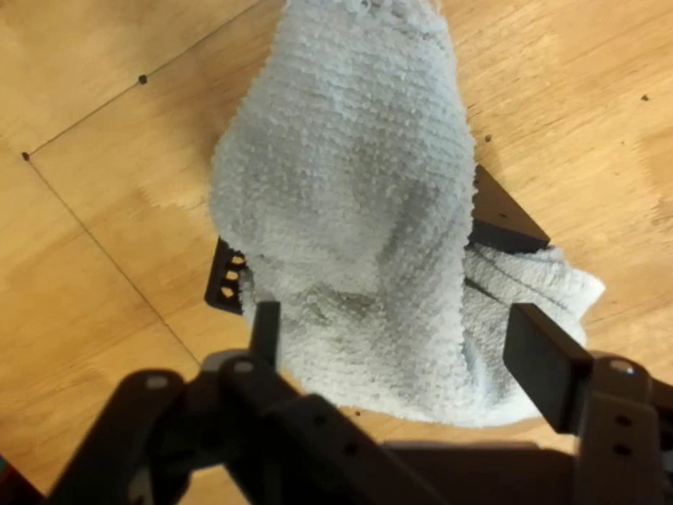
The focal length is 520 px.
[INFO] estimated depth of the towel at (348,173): 6.8 in
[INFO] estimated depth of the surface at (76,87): 12.7 in
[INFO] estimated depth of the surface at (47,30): 12.2 in
